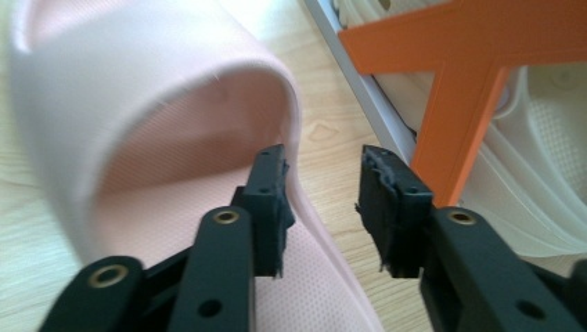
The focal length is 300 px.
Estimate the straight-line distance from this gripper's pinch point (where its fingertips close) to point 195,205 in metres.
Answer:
0.065

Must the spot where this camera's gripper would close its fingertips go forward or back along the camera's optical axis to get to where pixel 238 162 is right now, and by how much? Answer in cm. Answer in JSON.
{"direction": "forward", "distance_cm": 5.2}

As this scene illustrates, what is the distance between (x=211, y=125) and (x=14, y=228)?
9.4 centimetres

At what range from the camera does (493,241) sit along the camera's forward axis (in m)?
0.064

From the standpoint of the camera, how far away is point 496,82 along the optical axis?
0.127m

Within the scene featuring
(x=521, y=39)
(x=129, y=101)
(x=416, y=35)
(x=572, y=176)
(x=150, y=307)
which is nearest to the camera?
(x=150, y=307)

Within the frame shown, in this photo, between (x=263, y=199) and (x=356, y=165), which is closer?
(x=263, y=199)

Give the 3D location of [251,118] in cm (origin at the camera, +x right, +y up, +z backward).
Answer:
(-2.2, 2.5, -15.7)

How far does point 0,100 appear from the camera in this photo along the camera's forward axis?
14.2 centimetres

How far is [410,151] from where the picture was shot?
7.42 inches

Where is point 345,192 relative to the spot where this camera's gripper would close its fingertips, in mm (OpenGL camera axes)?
(21, -14, -67)

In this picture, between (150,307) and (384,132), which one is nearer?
(150,307)

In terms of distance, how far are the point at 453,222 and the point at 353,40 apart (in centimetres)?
15.9

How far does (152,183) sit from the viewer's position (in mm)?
145

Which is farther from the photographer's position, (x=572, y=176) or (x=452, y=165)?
(x=572, y=176)

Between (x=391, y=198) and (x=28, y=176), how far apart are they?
0.505 ft

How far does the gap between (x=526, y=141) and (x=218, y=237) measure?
15.7 cm

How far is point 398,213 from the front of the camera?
80mm

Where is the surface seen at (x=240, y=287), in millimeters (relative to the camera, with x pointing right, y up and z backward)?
(-9, -21, -53)

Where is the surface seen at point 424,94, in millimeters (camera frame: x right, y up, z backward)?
(77, 42, -176)

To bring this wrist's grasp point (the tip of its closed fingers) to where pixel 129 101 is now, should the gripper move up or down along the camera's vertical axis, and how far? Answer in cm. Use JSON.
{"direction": "up", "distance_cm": 1.9}

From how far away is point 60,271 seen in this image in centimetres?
12.3

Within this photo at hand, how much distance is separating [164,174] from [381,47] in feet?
0.467

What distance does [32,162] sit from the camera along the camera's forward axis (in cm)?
13.6

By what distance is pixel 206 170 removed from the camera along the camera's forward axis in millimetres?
158

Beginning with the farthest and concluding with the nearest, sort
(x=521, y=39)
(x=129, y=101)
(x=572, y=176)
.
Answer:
(x=572, y=176)
(x=521, y=39)
(x=129, y=101)

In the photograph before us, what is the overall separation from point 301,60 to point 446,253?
0.173m
